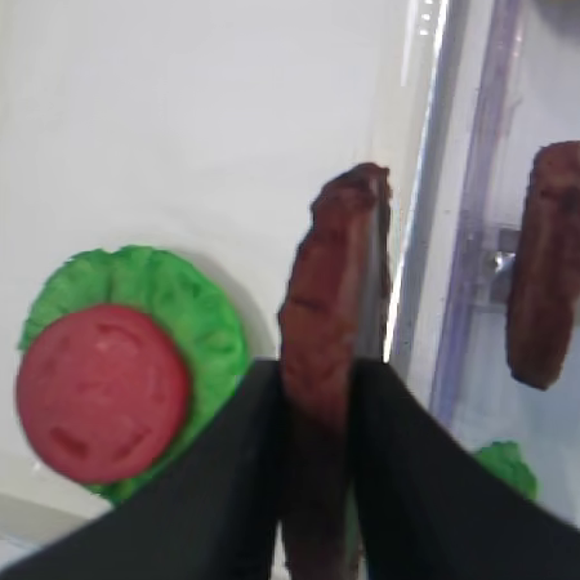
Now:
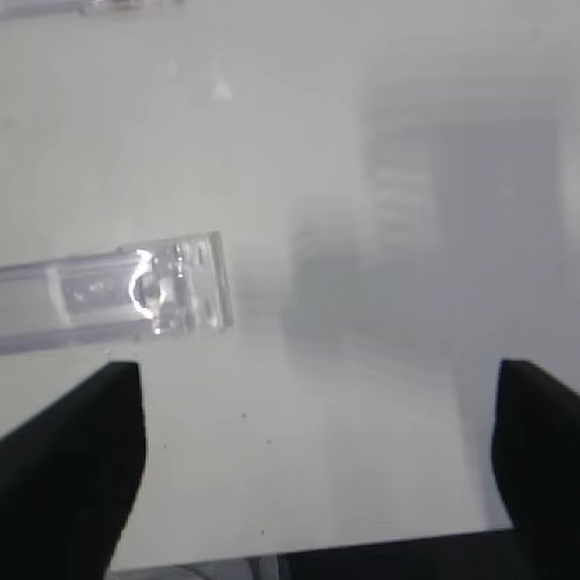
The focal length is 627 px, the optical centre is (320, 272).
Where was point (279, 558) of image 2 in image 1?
out of view
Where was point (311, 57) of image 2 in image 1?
out of view
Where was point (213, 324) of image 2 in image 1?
out of view
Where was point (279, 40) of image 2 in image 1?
out of view
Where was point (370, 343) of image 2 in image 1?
out of view
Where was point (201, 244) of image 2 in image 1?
out of view
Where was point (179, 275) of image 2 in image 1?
out of view
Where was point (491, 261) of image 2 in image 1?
out of view
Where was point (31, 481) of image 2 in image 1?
on the gripper
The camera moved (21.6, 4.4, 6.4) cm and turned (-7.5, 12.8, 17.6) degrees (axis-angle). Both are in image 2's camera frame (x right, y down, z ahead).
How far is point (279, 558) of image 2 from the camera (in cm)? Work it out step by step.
Same point in image 1: out of view, so can't triangulate
Depth ~ 25.7 cm
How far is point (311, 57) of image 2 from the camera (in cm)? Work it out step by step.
Same point in image 1: out of view, so can't triangulate
Depth ~ 23.2 cm
